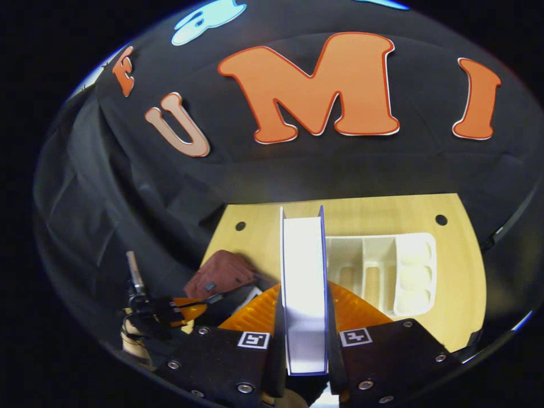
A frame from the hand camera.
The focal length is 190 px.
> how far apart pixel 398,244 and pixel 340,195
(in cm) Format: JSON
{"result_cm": 34.7}
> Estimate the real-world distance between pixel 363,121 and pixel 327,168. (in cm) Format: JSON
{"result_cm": 21.0}
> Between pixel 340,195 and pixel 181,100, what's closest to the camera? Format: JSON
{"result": "pixel 181,100"}
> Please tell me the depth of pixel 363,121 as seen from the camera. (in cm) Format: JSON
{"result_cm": 34.9}
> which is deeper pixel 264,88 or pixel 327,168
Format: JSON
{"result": "pixel 327,168"}
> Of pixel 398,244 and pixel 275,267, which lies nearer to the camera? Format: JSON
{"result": "pixel 398,244"}
